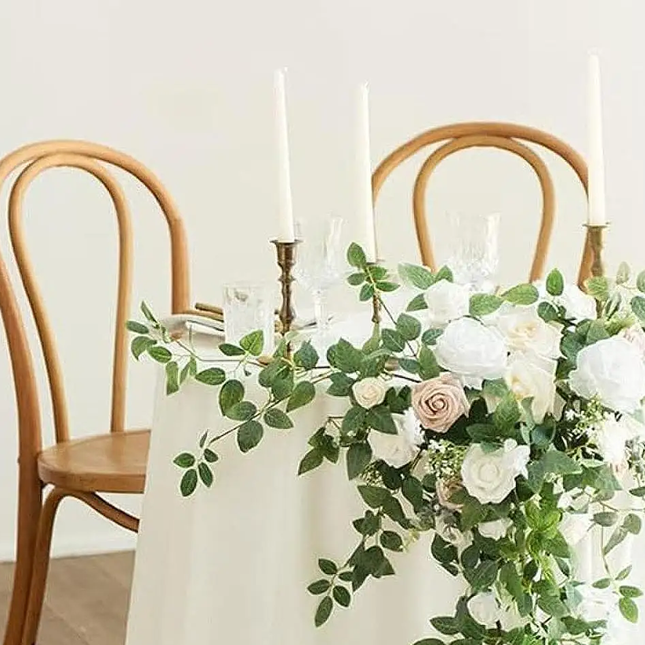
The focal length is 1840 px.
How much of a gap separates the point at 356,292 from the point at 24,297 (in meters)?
0.76

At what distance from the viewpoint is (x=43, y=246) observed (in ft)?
13.4

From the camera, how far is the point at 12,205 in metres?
3.11

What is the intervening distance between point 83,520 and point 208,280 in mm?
615

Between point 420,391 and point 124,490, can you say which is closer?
point 420,391

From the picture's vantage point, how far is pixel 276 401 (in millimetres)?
2287

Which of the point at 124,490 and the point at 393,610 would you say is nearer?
the point at 393,610

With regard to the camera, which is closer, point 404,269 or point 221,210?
point 404,269

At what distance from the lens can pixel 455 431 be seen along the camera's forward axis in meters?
2.20

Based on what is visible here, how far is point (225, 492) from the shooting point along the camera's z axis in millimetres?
2398

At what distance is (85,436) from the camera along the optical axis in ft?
13.4

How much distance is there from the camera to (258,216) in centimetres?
423

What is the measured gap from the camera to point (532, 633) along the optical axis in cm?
225

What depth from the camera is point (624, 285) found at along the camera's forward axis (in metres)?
2.31

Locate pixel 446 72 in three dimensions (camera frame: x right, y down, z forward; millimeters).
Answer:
(291, -586, 4345)

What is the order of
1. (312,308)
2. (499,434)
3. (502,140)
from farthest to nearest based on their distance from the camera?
(502,140) > (312,308) > (499,434)

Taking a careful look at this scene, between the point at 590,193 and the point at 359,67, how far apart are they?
183 centimetres

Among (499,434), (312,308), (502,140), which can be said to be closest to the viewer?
(499,434)

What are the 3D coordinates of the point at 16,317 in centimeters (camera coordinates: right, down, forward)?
(-50, -1, 301)

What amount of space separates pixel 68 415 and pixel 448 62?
121cm

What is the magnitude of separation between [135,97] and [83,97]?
11cm

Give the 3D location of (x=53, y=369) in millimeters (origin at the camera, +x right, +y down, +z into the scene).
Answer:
(-468, 82, 3226)

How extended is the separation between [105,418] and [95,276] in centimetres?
33
